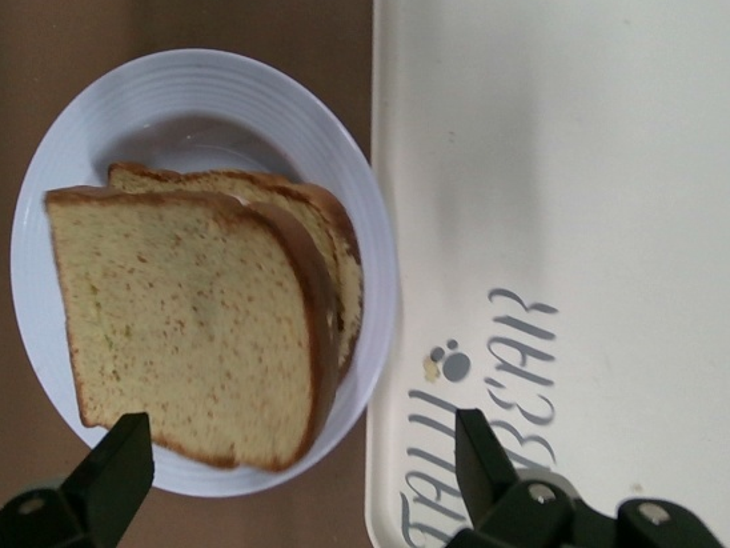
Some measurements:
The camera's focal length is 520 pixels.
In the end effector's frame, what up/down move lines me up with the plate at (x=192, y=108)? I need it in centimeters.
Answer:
10.9 cm up
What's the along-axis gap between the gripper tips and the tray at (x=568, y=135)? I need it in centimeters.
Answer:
7.3 cm
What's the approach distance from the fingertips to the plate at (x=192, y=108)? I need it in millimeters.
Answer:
106 mm
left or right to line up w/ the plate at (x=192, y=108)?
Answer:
left
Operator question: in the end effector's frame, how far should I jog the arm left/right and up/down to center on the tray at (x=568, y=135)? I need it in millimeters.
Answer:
113 mm right, then 94 mm up
